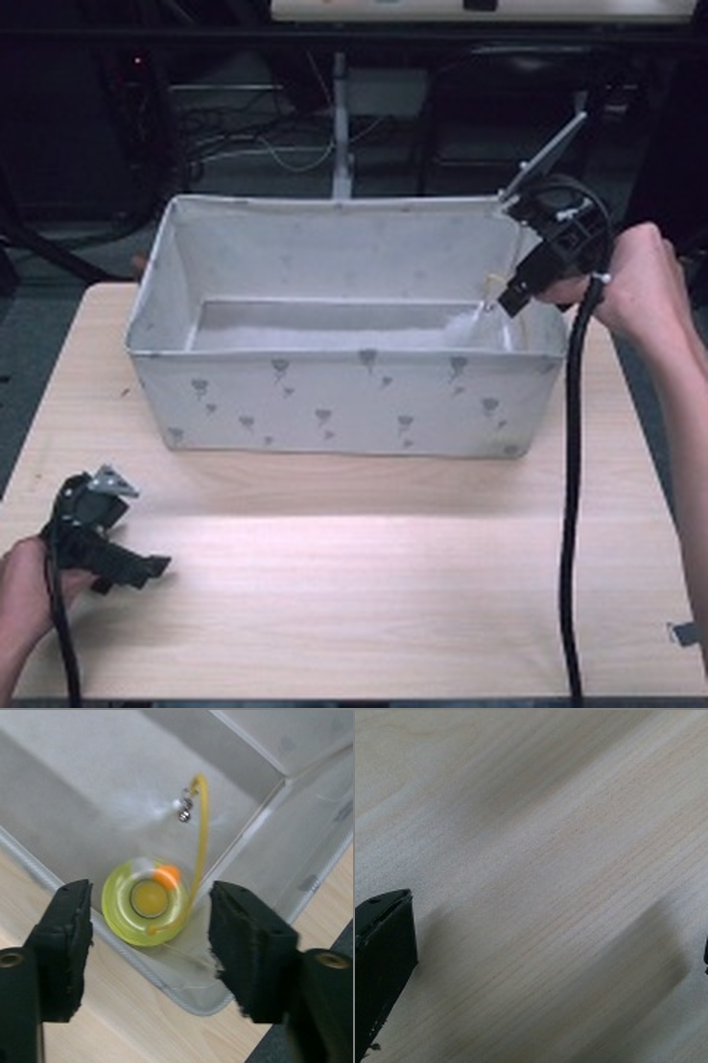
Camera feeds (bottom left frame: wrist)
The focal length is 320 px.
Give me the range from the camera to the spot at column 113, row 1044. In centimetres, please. roughly 34.3 cm
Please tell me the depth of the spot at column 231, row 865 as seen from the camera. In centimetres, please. roughly 36.0 cm
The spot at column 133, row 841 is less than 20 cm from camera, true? no
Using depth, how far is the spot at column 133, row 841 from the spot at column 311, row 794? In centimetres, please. roughly 17.7 cm
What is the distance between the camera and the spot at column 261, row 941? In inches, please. roughly 3.1 in
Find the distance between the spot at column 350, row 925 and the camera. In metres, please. roughly 1.108 m
